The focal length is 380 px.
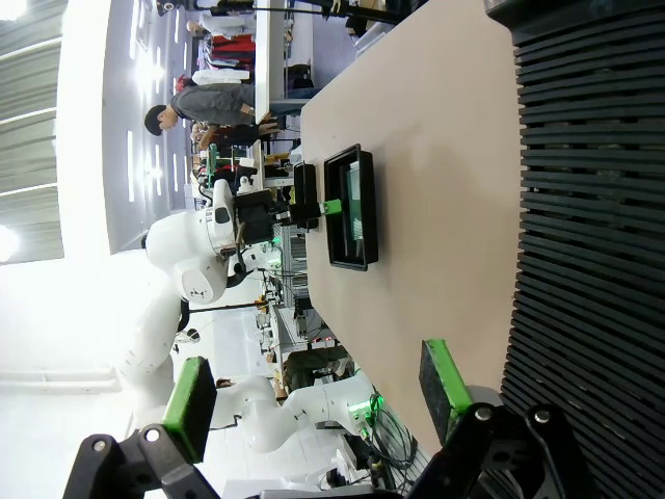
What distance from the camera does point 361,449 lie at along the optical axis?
116.1 cm

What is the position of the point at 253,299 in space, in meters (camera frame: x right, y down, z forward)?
(-0.695, 0.364, 3.181)

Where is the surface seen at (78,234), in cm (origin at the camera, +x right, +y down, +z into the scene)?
(-289.5, -26.3, 358.5)

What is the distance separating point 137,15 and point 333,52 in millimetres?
3229

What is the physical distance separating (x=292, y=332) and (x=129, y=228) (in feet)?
9.490

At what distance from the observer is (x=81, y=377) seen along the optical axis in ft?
12.653

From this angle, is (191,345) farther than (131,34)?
No

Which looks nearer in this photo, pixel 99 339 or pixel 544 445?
pixel 544 445

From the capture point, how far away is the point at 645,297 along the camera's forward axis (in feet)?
0.521

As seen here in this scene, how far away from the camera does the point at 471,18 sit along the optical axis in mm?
299

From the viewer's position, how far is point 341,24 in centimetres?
284.1

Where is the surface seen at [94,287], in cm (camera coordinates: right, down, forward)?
(-277.8, 34.5, 374.7)

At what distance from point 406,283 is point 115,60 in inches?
188.50

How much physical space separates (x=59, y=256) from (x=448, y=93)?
15.256 ft

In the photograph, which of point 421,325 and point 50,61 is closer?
point 421,325

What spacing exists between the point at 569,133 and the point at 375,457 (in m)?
1.067

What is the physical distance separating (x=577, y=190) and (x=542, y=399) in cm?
15.8

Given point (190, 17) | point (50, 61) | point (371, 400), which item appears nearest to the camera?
point (371, 400)

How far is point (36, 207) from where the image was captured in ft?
11.183

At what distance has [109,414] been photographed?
3.564 metres

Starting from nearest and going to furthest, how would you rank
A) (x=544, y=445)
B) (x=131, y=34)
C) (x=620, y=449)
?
1. (x=544, y=445)
2. (x=620, y=449)
3. (x=131, y=34)

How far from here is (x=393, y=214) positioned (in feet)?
1.756

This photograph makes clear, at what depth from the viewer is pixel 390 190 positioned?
1.766ft
